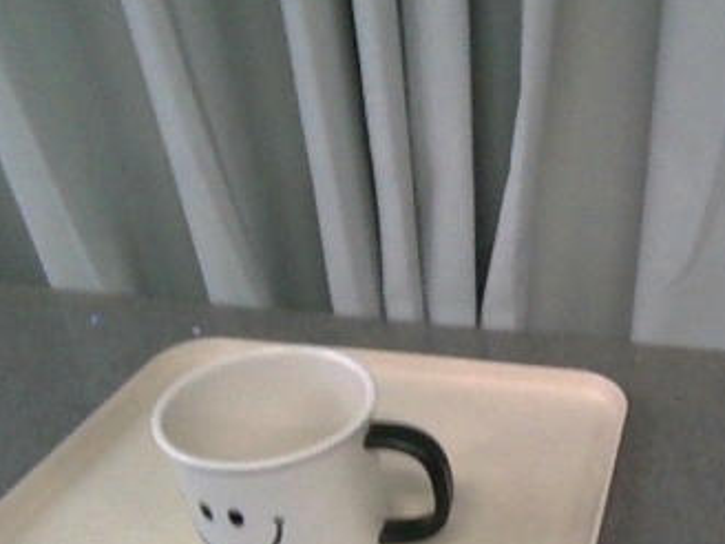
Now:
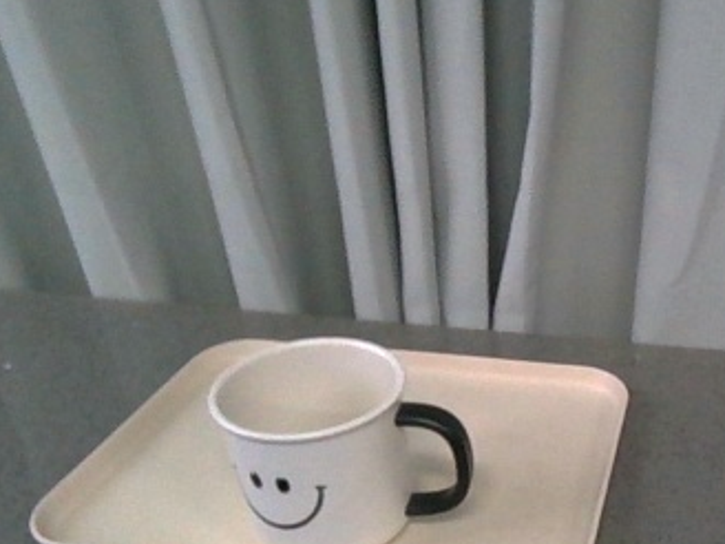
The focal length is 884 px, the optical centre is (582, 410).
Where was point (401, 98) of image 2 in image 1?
[378, 75]
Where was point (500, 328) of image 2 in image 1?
[488, 325]
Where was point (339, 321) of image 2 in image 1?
[314, 316]
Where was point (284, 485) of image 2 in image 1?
[237, 518]
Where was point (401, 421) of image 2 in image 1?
[371, 443]
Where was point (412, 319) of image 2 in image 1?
[393, 314]
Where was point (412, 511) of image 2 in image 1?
[386, 540]
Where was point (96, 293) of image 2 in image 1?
[53, 283]
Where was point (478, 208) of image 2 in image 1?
[464, 197]
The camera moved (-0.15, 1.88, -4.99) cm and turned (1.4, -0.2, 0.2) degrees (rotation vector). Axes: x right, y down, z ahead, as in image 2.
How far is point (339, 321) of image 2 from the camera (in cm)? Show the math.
Same point in image 1: (314, 316)
Lens distortion: small
With the camera's turn undone = (314, 316) rotated by (-1.4, 0.2, -0.2) degrees = (318, 339)
Shift in x = 318 − 339 = -21 px
Pixels from centre = 318 − 582 = -264 px
Depth = (focal length × move right − pixels from centre × move ahead) / shift = (884 × (-0.15) − (-264) × (-4.99)) / (-21) = (-132.6 − 1317.36) / (-21) = -1449.96 / (-21) = 69.0 cm
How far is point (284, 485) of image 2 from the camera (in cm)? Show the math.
Same point in image 1: (237, 518)
Lens distortion: small
With the camera's turn undone = (237, 518) rotated by (-1.4, 0.2, -0.2) degrees = (240, 541)
Shift in y = 541 − 485 = 56 px
Pixels from centre = 541 − 410 = 131 px
Depth = (focal length × move down − pixels from centre × move ahead) / shift = (884 × 1.88 − 131 × (-4.99)) / 56 = (1661.92 − (-653.69)) / 56 = 2315.61 / 56 = 41.4 cm
